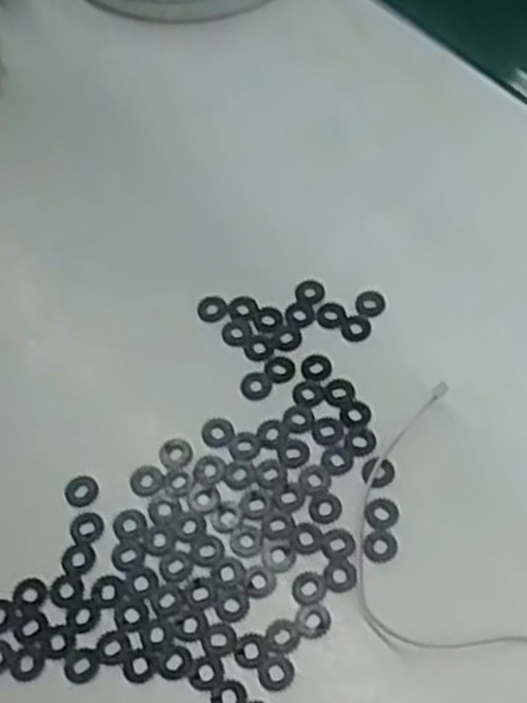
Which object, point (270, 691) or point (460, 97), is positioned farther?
point (460, 97)

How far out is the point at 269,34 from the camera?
400 millimetres

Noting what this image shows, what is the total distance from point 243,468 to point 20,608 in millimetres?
81

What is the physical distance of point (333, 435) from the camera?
0.975 feet

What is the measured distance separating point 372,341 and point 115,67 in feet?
0.57

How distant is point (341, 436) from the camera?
0.974 feet

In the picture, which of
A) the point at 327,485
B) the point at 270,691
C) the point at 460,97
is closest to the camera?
the point at 270,691

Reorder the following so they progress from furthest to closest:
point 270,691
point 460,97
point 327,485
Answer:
point 460,97 > point 327,485 > point 270,691

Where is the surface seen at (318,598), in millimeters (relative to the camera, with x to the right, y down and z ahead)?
(17, 76, 268)

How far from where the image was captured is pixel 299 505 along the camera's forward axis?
285mm

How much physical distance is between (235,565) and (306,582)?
0.077 feet

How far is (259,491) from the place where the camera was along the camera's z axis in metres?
0.29

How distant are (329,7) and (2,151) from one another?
155mm

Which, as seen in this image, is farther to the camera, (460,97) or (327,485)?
(460,97)

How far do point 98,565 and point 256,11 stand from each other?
257 mm

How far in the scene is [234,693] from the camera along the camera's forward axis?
25.7cm

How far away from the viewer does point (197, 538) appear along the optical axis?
0.927ft

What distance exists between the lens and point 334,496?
0.29 meters

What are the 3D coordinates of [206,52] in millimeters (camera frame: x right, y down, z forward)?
(-24, -127, 397)

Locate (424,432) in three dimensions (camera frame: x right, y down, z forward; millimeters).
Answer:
(53, 27, 291)

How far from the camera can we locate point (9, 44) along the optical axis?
0.39m

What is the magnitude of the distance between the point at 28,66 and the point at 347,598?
0.869ft
